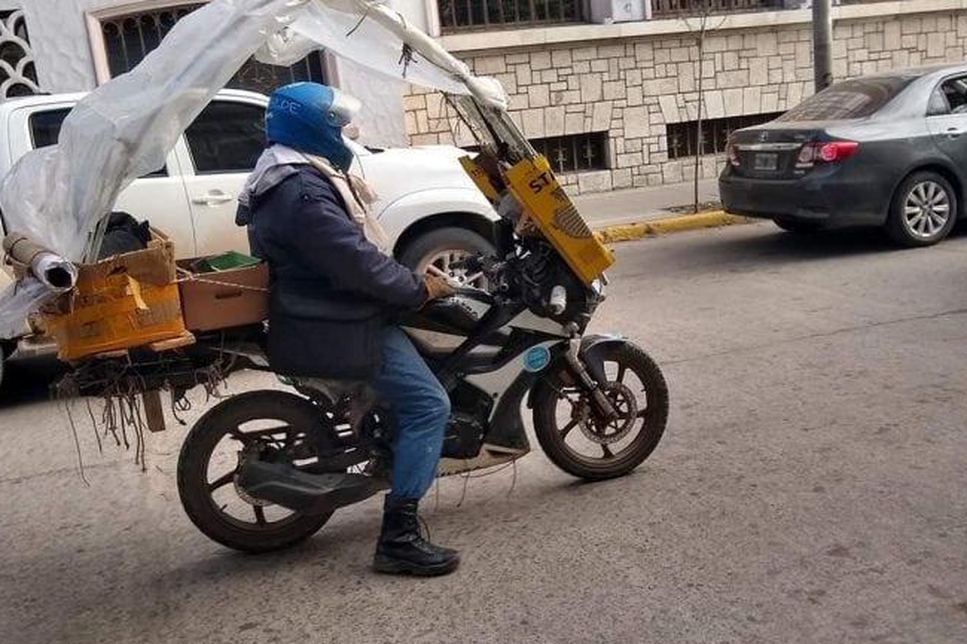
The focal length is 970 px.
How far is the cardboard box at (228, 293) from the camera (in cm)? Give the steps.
Endpoints: (179, 292), (268, 292)
True span ≈ 31.1 cm
Span in pixels = 268 − 179 = 89 px
Distance = focal length × true span ÷ span in pixels = 970 × 31.1 ÷ 89 = 339.0 cm
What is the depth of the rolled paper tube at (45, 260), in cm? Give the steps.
Endpoints: (2, 245), (75, 285)
True span ≈ 26.6 cm
Span in pixels = √((75 − 2)² + (285 − 245)²) = 83 px
Distance = focal length × true span ÷ span in pixels = 970 × 26.6 ÷ 83 = 310.9 cm
